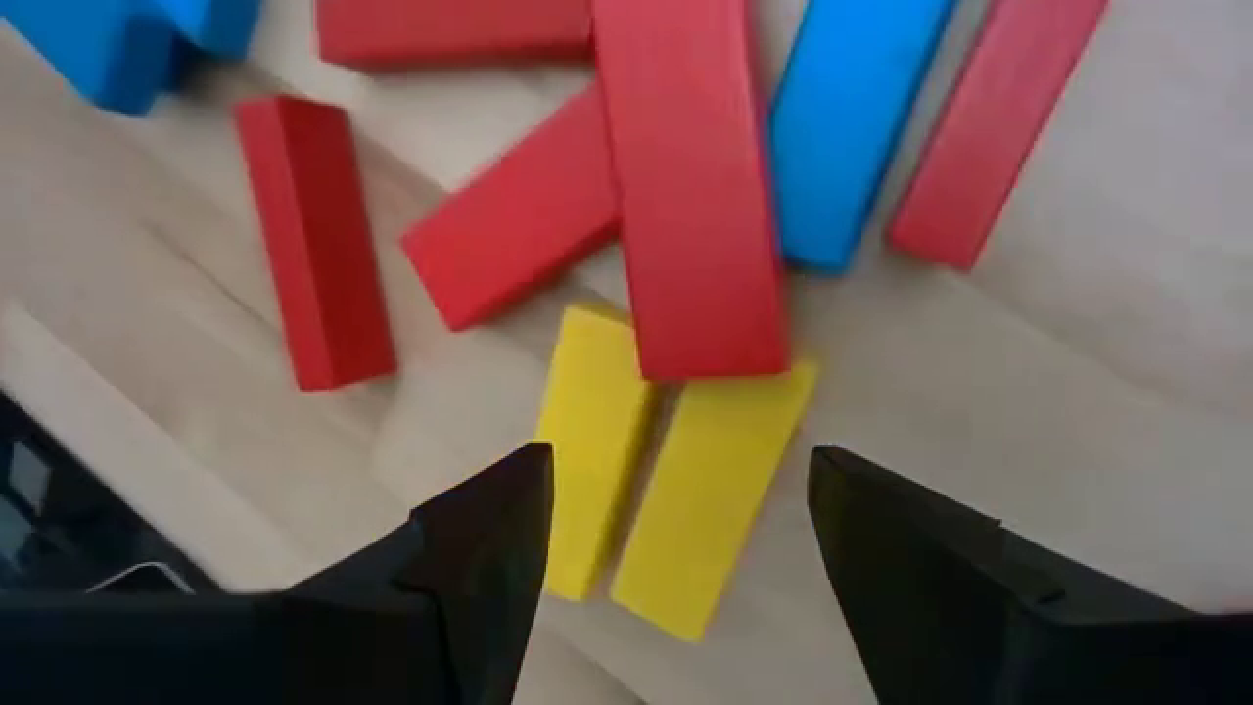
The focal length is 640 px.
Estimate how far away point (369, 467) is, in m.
0.20
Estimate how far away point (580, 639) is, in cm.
18.5
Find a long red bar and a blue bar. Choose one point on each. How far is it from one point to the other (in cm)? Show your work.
Long red bar: at (686, 187), depth ≈ 11.9 cm
Blue bar: at (852, 126), depth ≈ 11.8 cm
Offset in the image plane ≈ 3.3 cm
Depth offset = 11.9 - 11.8 = 0.1 cm
Straight-line distance = √(offset in the image plane² + depth offset²) = √(3.3² + 0.1²) = 3.3 cm
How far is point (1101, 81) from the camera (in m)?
0.12
